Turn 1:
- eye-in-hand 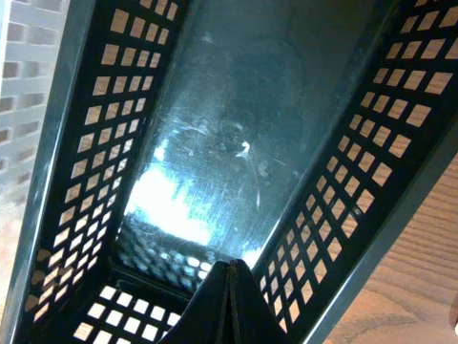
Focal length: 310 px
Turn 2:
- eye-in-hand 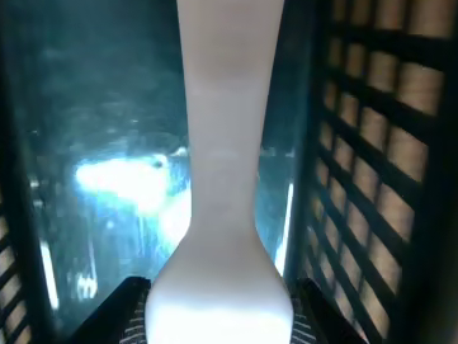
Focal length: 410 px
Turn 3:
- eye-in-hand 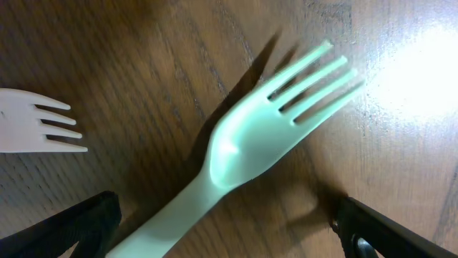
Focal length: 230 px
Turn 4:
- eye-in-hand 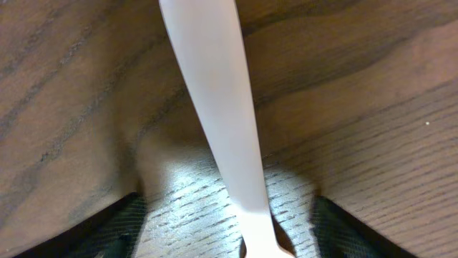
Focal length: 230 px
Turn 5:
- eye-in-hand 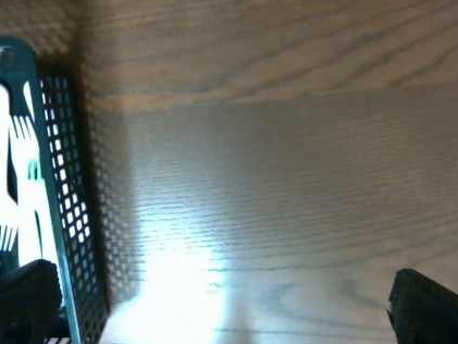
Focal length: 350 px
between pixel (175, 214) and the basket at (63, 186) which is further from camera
pixel (175, 214)
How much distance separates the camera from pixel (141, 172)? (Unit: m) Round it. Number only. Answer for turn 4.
0.09
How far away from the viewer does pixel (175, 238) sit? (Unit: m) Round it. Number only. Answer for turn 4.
0.10
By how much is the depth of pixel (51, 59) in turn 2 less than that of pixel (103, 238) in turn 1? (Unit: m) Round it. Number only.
0.06
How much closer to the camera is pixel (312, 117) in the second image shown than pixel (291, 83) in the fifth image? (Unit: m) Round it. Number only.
0.17
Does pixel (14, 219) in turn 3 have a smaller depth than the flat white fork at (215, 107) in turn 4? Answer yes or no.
No.
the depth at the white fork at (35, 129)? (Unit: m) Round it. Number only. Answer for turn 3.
0.09
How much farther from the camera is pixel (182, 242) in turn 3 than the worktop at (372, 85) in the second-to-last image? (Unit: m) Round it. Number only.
0.03
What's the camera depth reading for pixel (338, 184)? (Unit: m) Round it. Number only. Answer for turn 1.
0.15
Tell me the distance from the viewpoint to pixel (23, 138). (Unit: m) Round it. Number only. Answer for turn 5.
0.32
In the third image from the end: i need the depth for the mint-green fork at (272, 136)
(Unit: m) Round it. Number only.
0.08
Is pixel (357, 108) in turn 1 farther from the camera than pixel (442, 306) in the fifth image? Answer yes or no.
Yes.
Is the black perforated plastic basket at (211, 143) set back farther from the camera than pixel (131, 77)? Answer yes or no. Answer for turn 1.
Yes.
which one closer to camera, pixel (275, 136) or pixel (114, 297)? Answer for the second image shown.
pixel (114, 297)
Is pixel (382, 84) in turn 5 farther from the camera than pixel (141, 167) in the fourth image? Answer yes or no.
Yes.
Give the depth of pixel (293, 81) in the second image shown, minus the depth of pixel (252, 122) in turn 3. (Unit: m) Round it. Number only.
0.06
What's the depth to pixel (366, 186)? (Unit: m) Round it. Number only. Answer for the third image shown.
0.09
